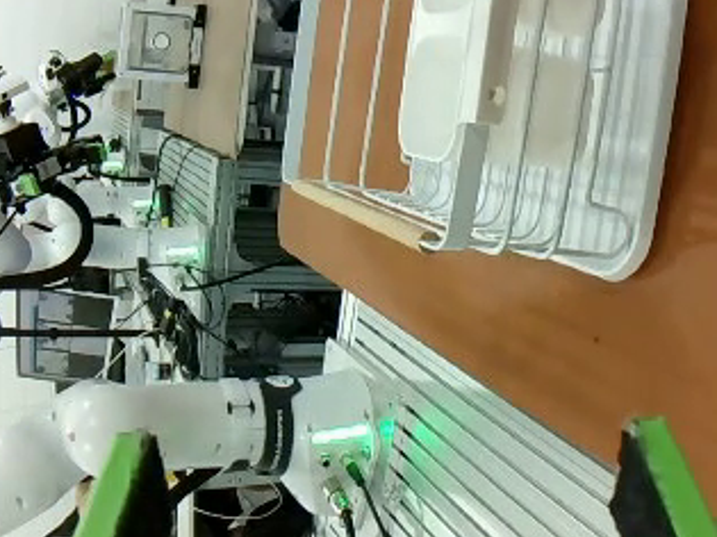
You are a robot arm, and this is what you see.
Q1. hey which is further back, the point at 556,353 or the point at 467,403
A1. The point at 467,403.

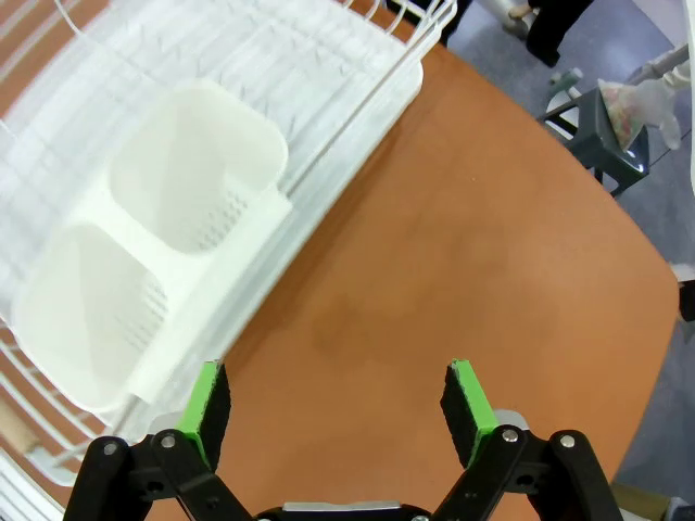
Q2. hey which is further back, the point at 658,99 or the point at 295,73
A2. The point at 658,99.

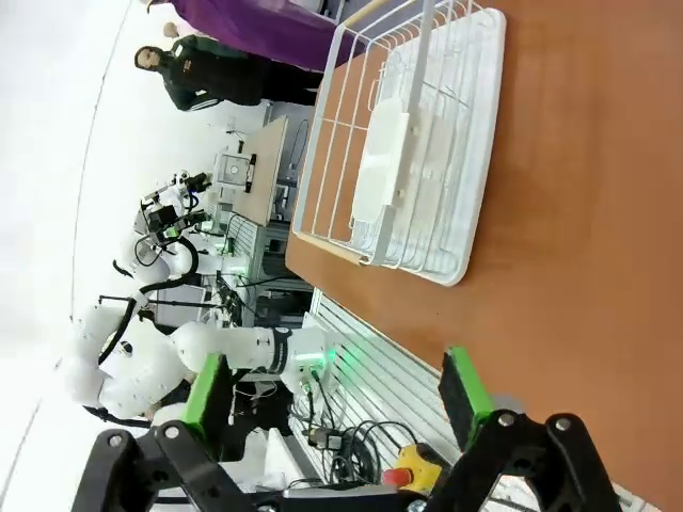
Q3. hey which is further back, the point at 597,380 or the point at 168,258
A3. The point at 168,258.

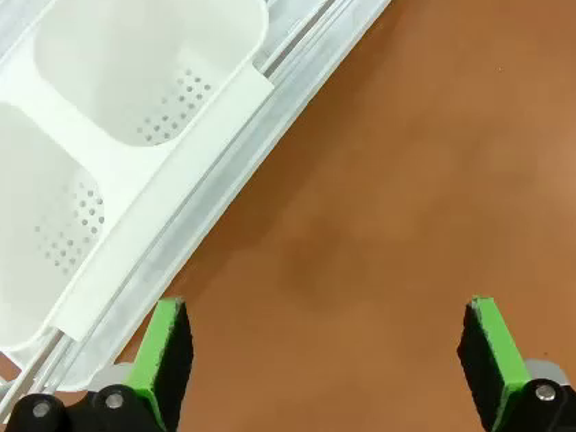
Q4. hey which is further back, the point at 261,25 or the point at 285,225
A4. The point at 285,225.

